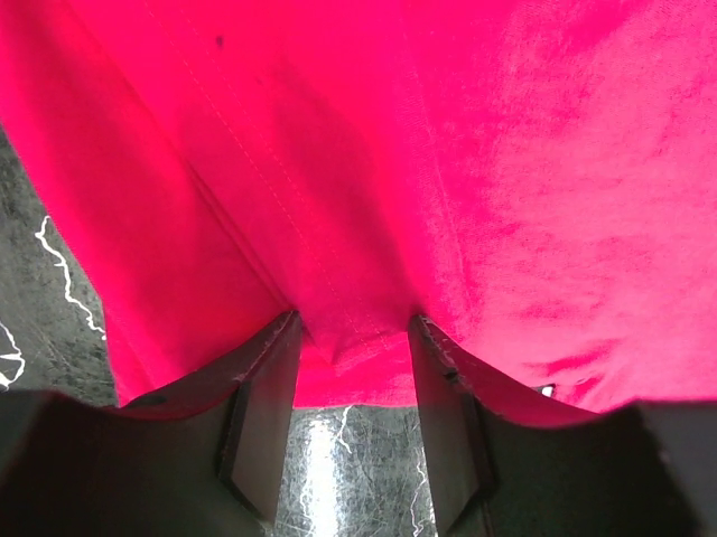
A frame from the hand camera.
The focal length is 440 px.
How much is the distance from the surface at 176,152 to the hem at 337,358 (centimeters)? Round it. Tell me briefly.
The distance of the surface at 176,152 from the hem at 337,358 is about 8 cm.
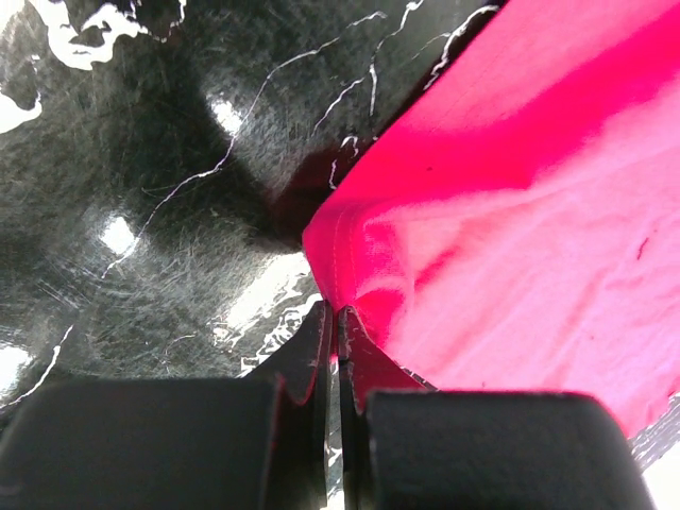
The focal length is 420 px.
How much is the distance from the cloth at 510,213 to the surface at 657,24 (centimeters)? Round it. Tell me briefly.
The distance of the cloth at 510,213 from the surface at 657,24 is about 10 cm.
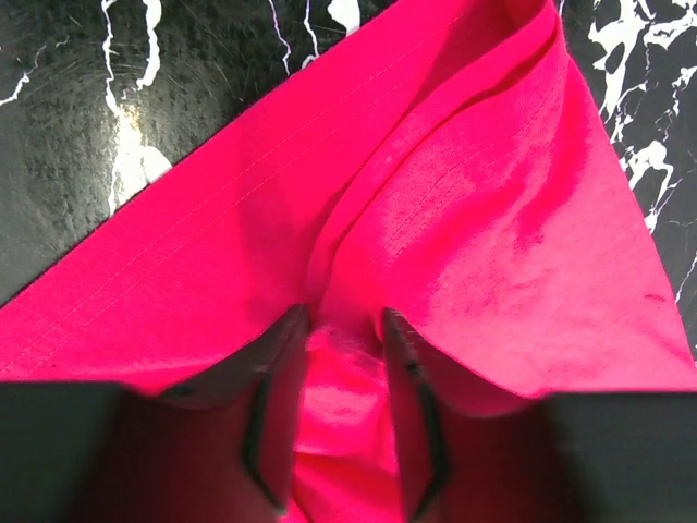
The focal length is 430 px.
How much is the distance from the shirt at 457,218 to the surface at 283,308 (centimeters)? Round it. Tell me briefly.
The distance of the shirt at 457,218 from the surface at 283,308 is about 7 cm.
